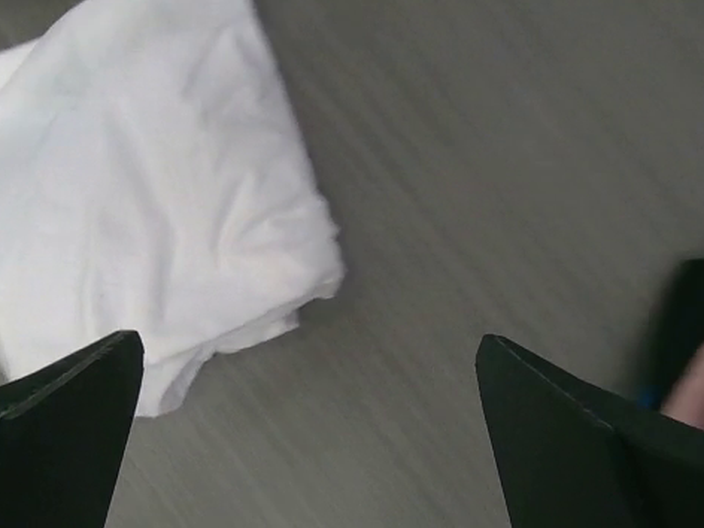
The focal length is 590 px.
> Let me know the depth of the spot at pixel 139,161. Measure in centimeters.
32.9cm
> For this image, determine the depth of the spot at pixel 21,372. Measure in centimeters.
31.4cm
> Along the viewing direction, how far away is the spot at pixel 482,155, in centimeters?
38.9cm
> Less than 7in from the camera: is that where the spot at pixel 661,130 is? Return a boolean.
False
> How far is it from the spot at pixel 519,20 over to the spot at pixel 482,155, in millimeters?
101mm
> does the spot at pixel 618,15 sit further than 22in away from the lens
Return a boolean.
False
